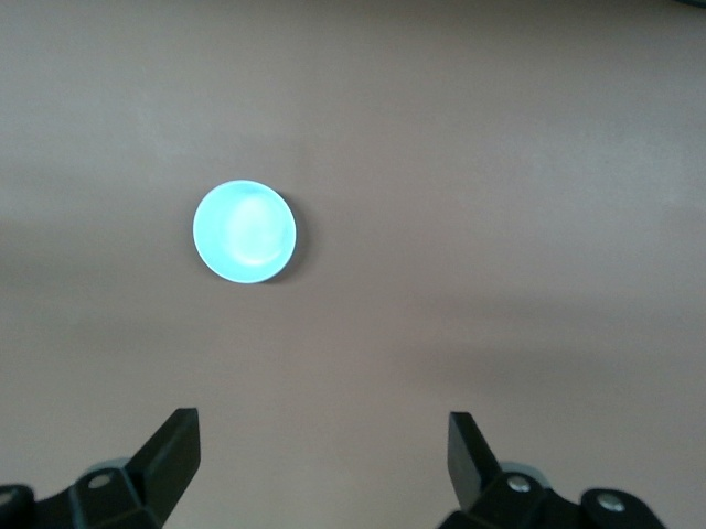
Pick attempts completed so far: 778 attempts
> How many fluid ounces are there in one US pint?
16 US fluid ounces
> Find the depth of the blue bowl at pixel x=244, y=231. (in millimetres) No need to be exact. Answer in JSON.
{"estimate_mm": 537}
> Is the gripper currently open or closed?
It is open.
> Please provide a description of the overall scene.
A round, light turquoise container rests on a plain greyish-beige surface. Two black gripper fingers extend into view from the lower left and lower right, and a small part of something dark is visible at the top right corner.
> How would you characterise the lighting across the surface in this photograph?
The lighting is soft and somewhat dim, with faint reflections and shadows on the surface.
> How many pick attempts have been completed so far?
778 attempts
